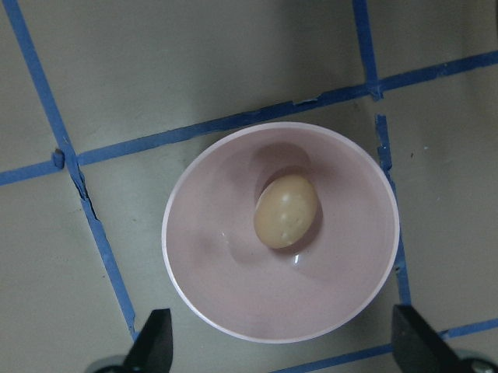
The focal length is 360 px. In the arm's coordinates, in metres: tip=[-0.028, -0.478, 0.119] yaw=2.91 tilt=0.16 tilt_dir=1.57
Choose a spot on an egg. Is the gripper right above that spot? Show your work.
Egg: pixel (288, 203)
Going straight down, the gripper lands at: (264, 238)
Offset right in the picture: about 0.016 m
Offset up in the picture: about 0.024 m
Picture right, in the arm's axes = (cos(yaw), sin(yaw)) = (cos(2.91), sin(2.91)) = (-0.973, 0.230)
Picture up, in the arm's axes = (-sin(yaw), cos(yaw)) = (-0.230, -0.973)
Move = offset right * picture right + offset up * picture up = 0.016 * (-0.973, 0.230) + 0.024 * (-0.230, -0.973) = (-0.021, -0.020) m
New position = tip + move = (-0.028, -0.478) + (-0.021, -0.020) = (-0.049, -0.498) m
Distance to move = sqrt((-0.021)^2 + (-0.020)^2) = 0.029 m
Lined up (within 0.02 m)? 0.029 >= 0.02, so no
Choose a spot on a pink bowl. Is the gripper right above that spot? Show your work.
Pink bowl: pixel (260, 294)
Going straight down, the gripper lands at: (264, 238)
Offset right in the picture: about -0.003 m
Offset up in the picture: about -0.040 m
Picture right, in the arm's axes = (cos(yaw), sin(yaw)) = (cos(2.91), sin(2.91)) = (-0.973, 0.230)
Picture up, in the arm's axes = (-sin(yaw), cos(yaw)) = (-0.230, -0.973)
Move = offset right * picture right + offset up * picture up = -0.003 * (-0.973, 0.230) + (-0.040) * (-0.230, -0.973) = (0.012, 0.038) m
New position = tip + move = (-0.028, -0.478) + (0.012, 0.038) = (-0.016, -0.440) m
Distance to move = sqrt(0.012^2 + 0.038^2) = 0.040 m
Lined up (within 0.02 m)? 0.040 >= 0.02, so no
